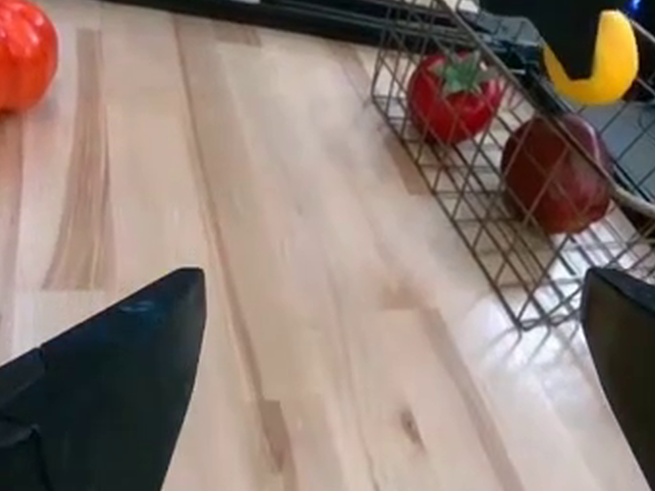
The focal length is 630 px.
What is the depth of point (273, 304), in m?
0.327
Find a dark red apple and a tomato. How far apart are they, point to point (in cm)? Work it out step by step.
Dark red apple: at (555, 171), depth ≈ 42.7 cm
Tomato: at (453, 97), depth ≈ 46.1 cm
Gap across the image ≈ 8.4 cm
Depth gap = 46.1 − 42.7 = 3.4 cm
Total distance = √(gap across the image² + depth gap²) = √(8.4² + 3.4²) = 9.1 cm
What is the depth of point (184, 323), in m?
0.095
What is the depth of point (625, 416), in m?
0.095
